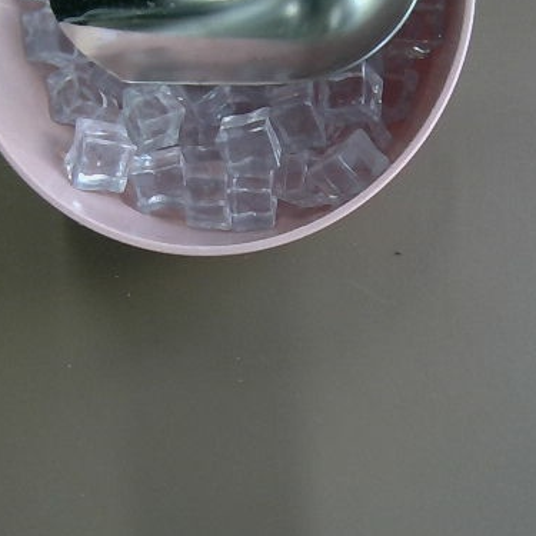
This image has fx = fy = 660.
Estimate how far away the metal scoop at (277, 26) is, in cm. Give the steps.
Actual size ≈ 13.9 cm
Edges: (62, 26), (399, 26)
Size in pixels = 399 - 62 = 337 px
Distance = focal length * actual size / size in pixels = 660 * 13.9 / 337 = 27.2 cm
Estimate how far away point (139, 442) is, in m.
0.352
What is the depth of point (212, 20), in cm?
25.6
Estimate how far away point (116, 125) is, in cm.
28.9
